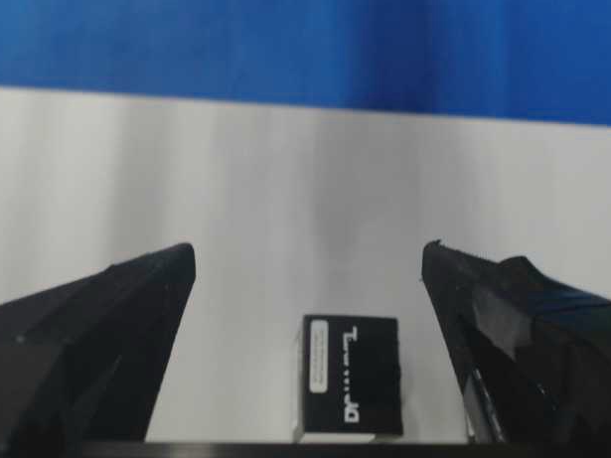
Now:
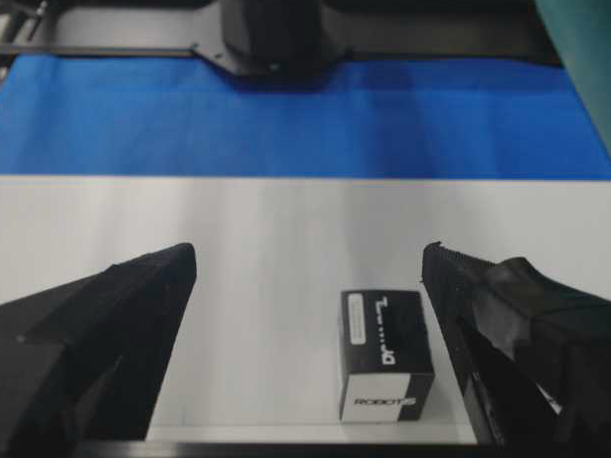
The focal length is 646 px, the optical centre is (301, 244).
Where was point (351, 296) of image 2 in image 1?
[314, 323]
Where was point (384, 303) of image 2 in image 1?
[354, 336]
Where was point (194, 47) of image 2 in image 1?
out of view
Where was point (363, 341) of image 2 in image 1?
[324, 388]
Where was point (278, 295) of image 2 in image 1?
[231, 274]
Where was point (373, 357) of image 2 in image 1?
[334, 411]
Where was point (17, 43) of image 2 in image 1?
out of view
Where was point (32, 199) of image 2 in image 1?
out of view
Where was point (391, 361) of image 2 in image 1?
[355, 417]
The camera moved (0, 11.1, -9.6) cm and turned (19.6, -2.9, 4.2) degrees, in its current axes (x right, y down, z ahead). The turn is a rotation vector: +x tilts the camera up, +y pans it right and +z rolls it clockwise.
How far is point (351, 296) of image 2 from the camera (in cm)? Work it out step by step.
Same point in image 1: (314, 323)
Lens distortion: small
Corrected for the turn = (314, 323) rotated by (-19.6, 2.9, -4.2) degrees = (366, 565)
Disparity in y = 565 - 296 = 269 px
Pixels from centre = 565 - 244 = 321 px
Depth = (focal length × move down - pixels from centre × move ahead) / disparity = (646 × 11.1 - 321 × (-9.6)) / 269 = (7170.6 - (-3081.6)) / 269 = 10252.2 / 269 = 38.1 cm
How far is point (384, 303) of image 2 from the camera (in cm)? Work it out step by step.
Same point in image 1: (354, 336)
Lens distortion: small
Corrected for the turn = (354, 336) rotated by (-19.6, 2.9, -4.2) degrees = (412, 578)
Disparity in y = 578 - 303 = 275 px
Pixels from centre = 578 - 244 = 334 px
Depth = (focal length × move down - pixels from centre × move ahead) / disparity = (646 × 11.1 - 334 × (-9.6)) / 275 = (7170.6 - (-3206.4)) / 275 = 10377 / 275 = 37.7 cm
